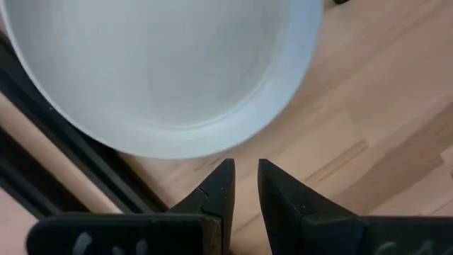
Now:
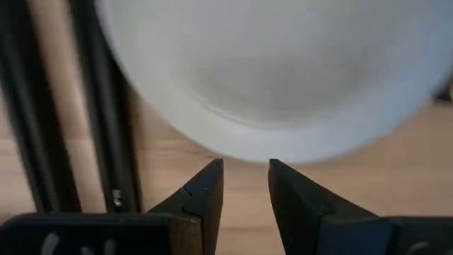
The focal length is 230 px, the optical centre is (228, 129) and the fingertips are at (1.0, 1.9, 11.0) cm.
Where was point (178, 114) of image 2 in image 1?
[165, 147]
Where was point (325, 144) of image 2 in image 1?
[279, 94]
